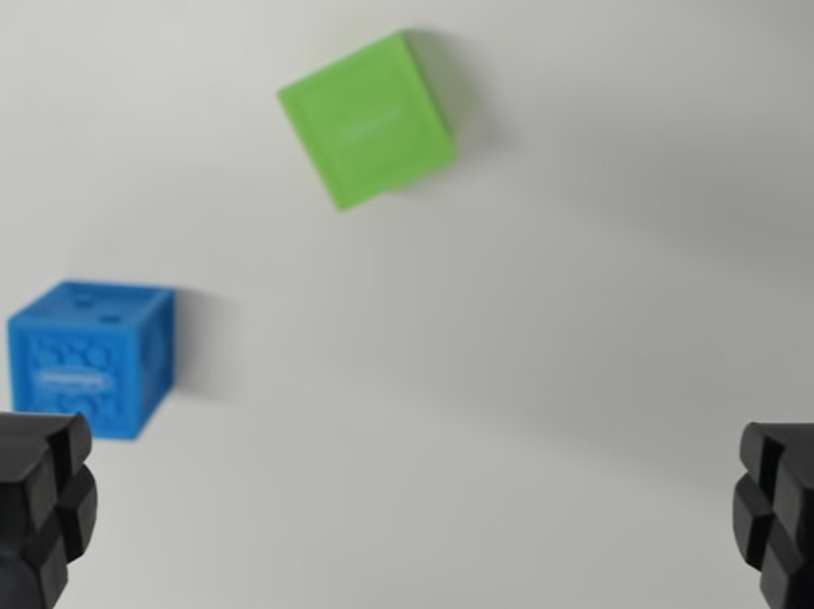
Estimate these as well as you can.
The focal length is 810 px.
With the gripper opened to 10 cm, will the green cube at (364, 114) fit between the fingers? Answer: Yes.
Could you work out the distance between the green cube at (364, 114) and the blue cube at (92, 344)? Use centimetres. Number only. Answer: 15.2
